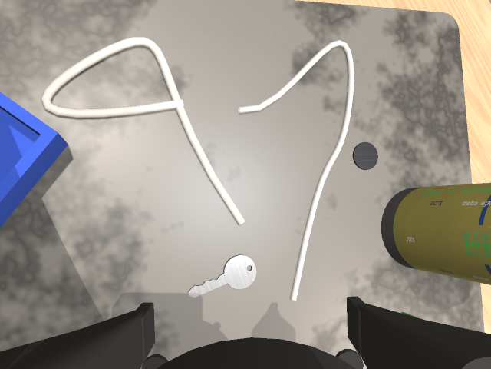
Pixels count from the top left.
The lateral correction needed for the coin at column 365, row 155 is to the right.
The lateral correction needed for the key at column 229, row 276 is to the left.
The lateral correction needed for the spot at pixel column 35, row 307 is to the left.
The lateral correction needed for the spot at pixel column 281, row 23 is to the right.
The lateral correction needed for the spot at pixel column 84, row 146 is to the left.
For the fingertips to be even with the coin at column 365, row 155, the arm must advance 15.4 cm.
